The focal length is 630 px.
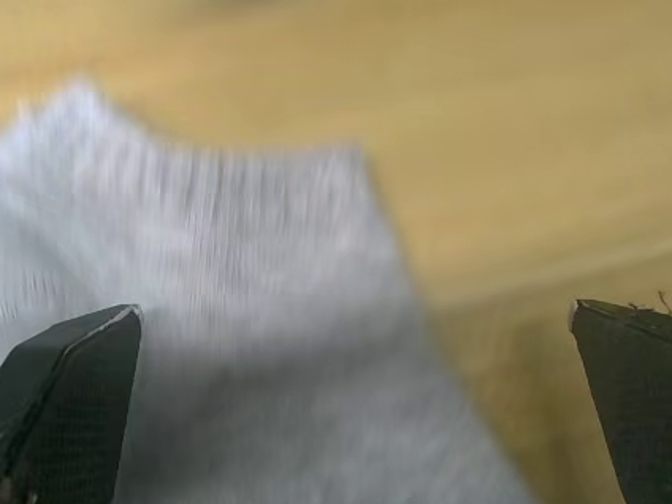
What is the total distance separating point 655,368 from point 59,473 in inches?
2.87

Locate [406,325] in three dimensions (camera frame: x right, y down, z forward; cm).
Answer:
(1.2, 1.3, 11.3)

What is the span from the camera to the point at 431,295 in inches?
4.56

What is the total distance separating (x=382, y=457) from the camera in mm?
99

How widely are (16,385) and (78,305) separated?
0.064 ft

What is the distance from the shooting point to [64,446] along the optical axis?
6.8 centimetres

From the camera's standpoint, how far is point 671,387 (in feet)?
0.25

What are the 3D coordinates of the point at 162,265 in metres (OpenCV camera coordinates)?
(-0.031, 0.003, 0.112)

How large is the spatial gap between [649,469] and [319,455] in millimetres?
46

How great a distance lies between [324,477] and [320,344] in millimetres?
23

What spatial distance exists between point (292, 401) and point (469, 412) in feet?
0.10

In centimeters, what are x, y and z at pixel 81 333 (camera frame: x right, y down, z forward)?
(-3.2, 1.0, 7.8)

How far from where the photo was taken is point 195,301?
0.11 metres

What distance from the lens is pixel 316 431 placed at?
100 millimetres

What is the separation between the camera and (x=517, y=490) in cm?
9.7

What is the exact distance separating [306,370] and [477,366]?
0.03m

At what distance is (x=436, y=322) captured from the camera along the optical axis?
11.3cm

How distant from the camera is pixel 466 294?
0.387ft
